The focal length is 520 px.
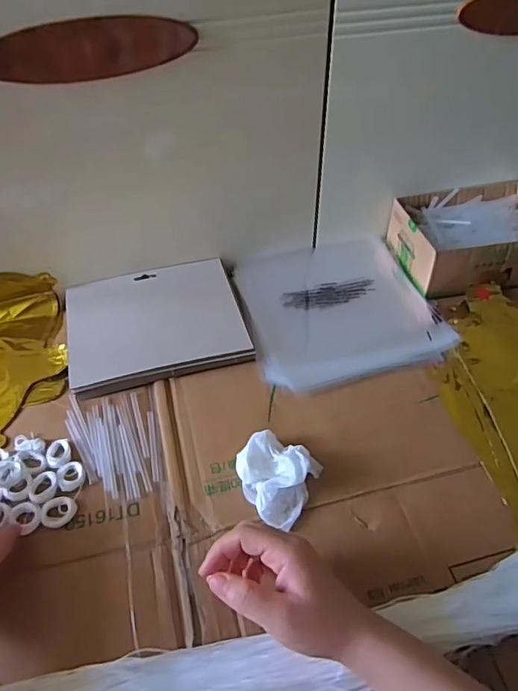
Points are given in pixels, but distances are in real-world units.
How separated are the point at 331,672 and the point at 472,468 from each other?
0.222m

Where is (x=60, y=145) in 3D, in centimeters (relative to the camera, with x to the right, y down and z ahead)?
(-23.8, -24.0, 62.1)

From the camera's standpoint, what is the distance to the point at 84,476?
0.475 metres

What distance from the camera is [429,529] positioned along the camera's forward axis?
0.442 m

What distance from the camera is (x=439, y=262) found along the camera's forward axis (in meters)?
0.598

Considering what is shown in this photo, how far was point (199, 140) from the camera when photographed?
0.674 m

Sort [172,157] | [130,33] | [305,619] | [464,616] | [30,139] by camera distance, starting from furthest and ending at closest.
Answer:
1. [172,157]
2. [30,139]
3. [130,33]
4. [464,616]
5. [305,619]

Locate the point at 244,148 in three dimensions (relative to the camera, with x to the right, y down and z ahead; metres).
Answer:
(-0.019, -0.259, 0.678)

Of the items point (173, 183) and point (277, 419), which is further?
point (173, 183)

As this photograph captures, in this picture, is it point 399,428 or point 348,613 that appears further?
point 399,428

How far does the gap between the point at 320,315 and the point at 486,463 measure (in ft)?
0.796

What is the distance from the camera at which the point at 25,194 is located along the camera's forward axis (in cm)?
61.8

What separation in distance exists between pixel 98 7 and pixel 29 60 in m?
0.757

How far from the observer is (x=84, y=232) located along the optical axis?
66.6 centimetres

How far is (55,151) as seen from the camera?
2.036 feet

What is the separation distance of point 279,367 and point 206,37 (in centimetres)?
41.1

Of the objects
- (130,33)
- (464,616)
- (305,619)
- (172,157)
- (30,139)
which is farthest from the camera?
(172,157)

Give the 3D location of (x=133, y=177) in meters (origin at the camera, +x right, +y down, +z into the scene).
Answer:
(-0.163, -0.218, 0.671)

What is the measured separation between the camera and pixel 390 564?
1.387ft

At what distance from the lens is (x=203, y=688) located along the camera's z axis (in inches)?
13.96

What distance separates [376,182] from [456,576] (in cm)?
49.8

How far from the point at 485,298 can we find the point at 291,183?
28.8 centimetres

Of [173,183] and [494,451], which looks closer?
[494,451]
